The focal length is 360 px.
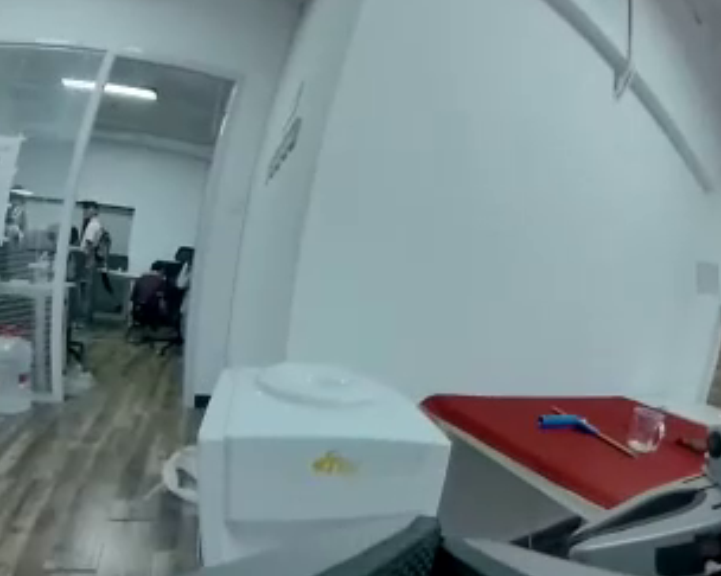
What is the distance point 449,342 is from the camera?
3.076 ft

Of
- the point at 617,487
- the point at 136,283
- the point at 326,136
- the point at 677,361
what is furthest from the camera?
the point at 136,283

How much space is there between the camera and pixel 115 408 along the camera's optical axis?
7.075 feet

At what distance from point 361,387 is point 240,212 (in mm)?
2301

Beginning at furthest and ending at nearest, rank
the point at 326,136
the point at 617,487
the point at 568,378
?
the point at 568,378
the point at 326,136
the point at 617,487

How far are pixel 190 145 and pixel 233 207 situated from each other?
3.47 meters

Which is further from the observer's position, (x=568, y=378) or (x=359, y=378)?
(x=568, y=378)

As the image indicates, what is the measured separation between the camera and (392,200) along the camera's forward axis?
848mm

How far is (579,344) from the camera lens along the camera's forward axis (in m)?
1.18

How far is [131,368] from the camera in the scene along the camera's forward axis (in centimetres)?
306.0

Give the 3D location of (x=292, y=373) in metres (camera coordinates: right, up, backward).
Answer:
(-0.101, -0.121, -0.517)

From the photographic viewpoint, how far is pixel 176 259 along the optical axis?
3789 millimetres

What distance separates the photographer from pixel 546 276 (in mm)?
1069

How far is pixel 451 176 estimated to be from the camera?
35.67 inches

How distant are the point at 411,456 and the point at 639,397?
1.66m

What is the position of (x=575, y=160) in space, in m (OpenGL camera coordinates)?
(0.704, 0.470, -1.087)

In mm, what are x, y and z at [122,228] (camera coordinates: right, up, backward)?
(-3421, 947, -4976)

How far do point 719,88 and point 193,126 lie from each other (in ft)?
17.55

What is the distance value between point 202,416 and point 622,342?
2.54 m

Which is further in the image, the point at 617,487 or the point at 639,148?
the point at 639,148

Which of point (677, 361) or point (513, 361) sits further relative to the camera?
point (677, 361)

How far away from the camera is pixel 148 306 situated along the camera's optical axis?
3989mm

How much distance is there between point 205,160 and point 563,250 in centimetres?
539.9
